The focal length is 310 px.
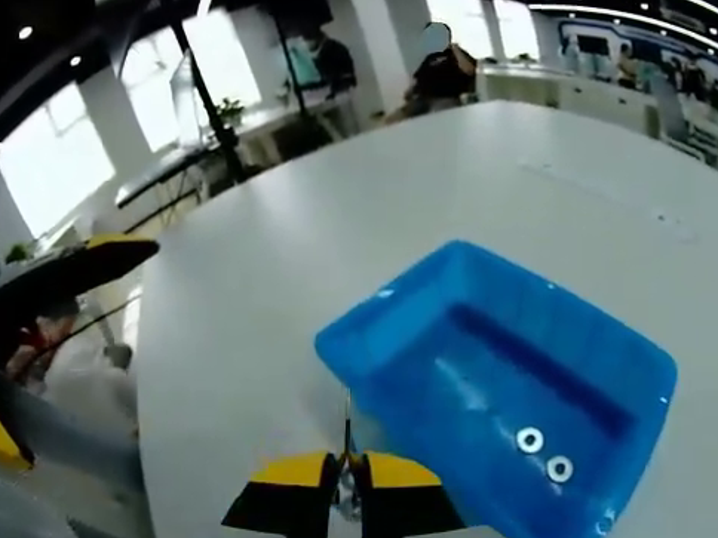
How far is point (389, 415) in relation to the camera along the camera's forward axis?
0.422 ft

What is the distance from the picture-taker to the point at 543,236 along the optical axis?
0.28 m

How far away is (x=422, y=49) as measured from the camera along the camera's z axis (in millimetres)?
3220

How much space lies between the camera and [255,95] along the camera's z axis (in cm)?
354.5

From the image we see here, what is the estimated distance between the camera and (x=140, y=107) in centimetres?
282.0

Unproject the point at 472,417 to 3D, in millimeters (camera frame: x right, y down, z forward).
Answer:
(66, 83, 157)

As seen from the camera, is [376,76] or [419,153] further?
[376,76]

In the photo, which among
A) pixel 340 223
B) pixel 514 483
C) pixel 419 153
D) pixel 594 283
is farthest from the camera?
pixel 419 153

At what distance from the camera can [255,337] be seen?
0.834ft

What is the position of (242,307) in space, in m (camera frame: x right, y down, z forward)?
(-0.114, 0.037, 0.292)

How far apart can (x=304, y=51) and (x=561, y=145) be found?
149.5 cm

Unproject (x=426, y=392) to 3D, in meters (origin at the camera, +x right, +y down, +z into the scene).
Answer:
(0.042, 0.074, 0.178)

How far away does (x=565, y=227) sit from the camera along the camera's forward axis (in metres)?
0.28

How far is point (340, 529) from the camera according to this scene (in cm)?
12.1

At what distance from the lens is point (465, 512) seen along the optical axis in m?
0.11

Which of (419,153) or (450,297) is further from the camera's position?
(419,153)

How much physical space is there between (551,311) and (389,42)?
161.70 inches

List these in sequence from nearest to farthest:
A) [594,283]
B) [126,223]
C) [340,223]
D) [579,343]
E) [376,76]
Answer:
[579,343] < [594,283] < [340,223] < [126,223] < [376,76]

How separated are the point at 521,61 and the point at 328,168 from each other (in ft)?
17.62

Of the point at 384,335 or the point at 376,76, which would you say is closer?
the point at 384,335

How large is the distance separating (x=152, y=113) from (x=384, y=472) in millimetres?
4354

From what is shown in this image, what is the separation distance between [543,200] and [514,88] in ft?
10.10

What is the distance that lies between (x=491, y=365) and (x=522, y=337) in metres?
0.03
